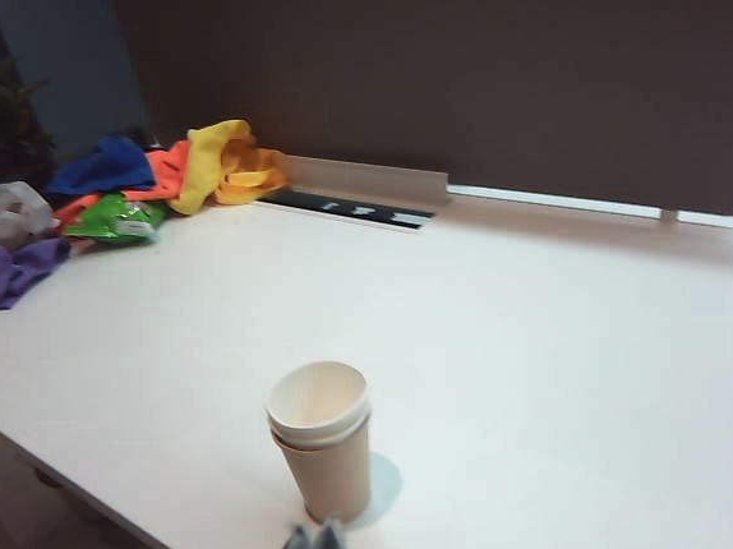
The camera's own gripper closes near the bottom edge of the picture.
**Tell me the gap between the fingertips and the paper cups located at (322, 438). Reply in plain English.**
About 0.307m straight-line.

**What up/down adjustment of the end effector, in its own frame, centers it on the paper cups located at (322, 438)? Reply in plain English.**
You'd move 0.204m down.

